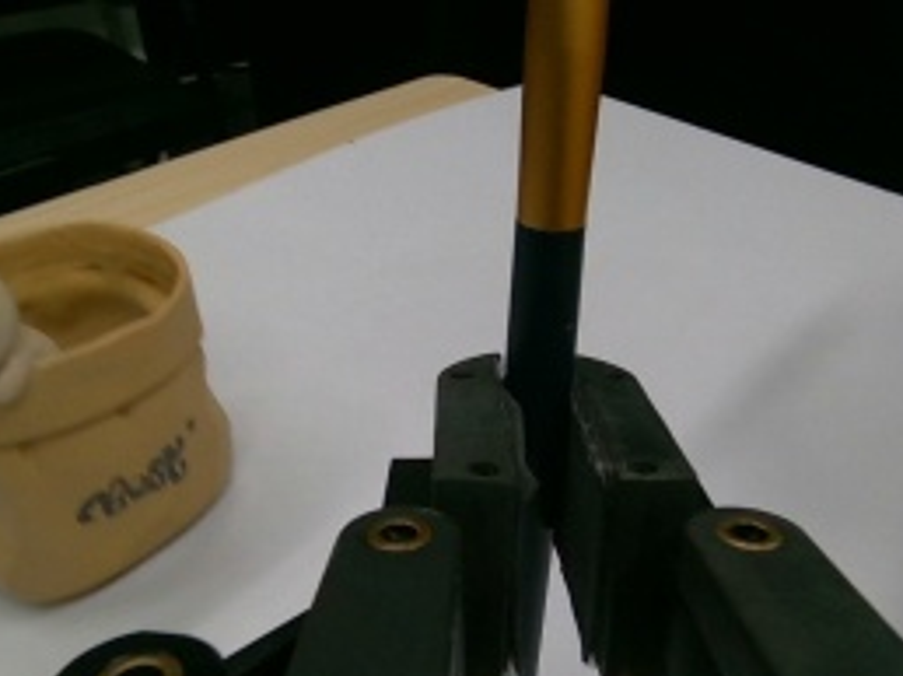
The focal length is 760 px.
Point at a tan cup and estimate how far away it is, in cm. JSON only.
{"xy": [75, 474], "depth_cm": 19.0}
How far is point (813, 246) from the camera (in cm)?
39.5
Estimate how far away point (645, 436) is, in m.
0.089
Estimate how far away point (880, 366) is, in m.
0.322
